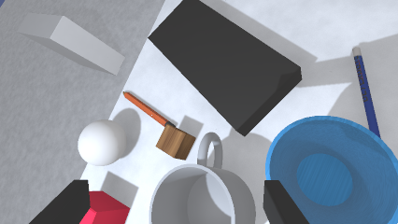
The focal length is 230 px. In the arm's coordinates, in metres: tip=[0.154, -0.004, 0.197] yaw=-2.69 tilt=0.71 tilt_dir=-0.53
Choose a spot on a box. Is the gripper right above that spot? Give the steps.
Box: pixel (225, 64)
Spot straight below the gripper: (254, 190)
Offset right in the image ≈ -0.012 m
Offset up in the image ≈ 0.146 m
Image right, in the arm's axes = (cos(yaw), sin(yaw)) = (cos(-2.69), sin(-2.69)) = (-0.900, -0.436)
Image up, in the arm's axes = (-sin(yaw), cos(yaw)) = (0.436, -0.900)
Move = offset right * image right + offset up * image up = -0.012 * (-0.900, -0.436) + 0.146 * (0.436, -0.900) = (0.074, -0.126) m
Target = tip + move = (0.154, -0.004) + (0.074, -0.126) = (0.228, -0.130) m
Distance to move = sqrt(0.074^2 + (-0.126)^2) = 0.146 m
Lined up (within 0.02 m)? 0.146 >= 0.02, so no
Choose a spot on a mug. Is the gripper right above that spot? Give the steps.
Mug: pixel (201, 208)
Spot straight below the gripper: (254, 190)
Offset right in the image ≈ -0.063 m
Offset up in the image ≈ -0.020 m
Image right, in the arm's axes = (cos(yaw), sin(yaw)) = (cos(-2.69), sin(-2.69)) = (-0.900, -0.436)
Image up, in the arm's axes = (-sin(yaw), cos(yaw)) = (0.436, -0.900)
Move = offset right * image right + offset up * image up = -0.063 * (-0.900, -0.436) + (-0.020) * (0.436, -0.900) = (0.048, 0.045) m
Target = tip + move = (0.154, -0.004) + (0.048, 0.045) = (0.202, 0.041) m
Distance to move = sqrt(0.048^2 + 0.045^2) = 0.066 m
Lined up (within 0.02 m)? 0.066 >= 0.02, so no
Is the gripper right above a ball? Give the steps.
Ball: pixel (102, 143)
Spot straight below the gripper: (254, 190)
Offset right in the image ≈ -0.183 m
Offset up in the image ≈ 0.058 m
Image right, in the arm's axes = (cos(yaw), sin(yaw)) = (cos(-2.69), sin(-2.69)) = (-0.900, -0.436)
Image up, in the arm's axes = (-sin(yaw), cos(yaw)) = (0.436, -0.900)
Move = offset right * image right + offset up * image up = -0.183 * (-0.900, -0.436) + 0.058 * (0.436, -0.900) = (0.190, 0.028) m
Target = tip + move = (0.154, -0.004) + (0.190, 0.028) = (0.344, 0.024) m
Distance to move = sqrt(0.190^2 + 0.028^2) = 0.192 m
Lined up (within 0.02 m)? 0.192 >= 0.02, so no
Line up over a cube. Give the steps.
Cube: pixel (176, 142)
Spot straight below the gripper: (254, 190)
Offset right in the image ≈ -0.083 m
Offset up in the image ≈ 0.055 m
Image right, in the arm's axes = (cos(yaw), sin(yaw)) = (cos(-2.69), sin(-2.69)) = (-0.900, -0.436)
Image up, in the arm's axes = (-sin(yaw), cos(yaw)) = (0.436, -0.900)
Move = offset right * image right + offset up * image up = -0.083 * (-0.900, -0.436) + 0.055 * (0.436, -0.900) = (0.099, -0.013) m
Target = tip + move = (0.154, -0.004) + (0.099, -0.013) = (0.253, -0.017) m
Distance to move = sqrt(0.099^2 + (-0.013)^2) = 0.100 m
Lined up already (within 0.02 m)? 0.100 >= 0.02, so no
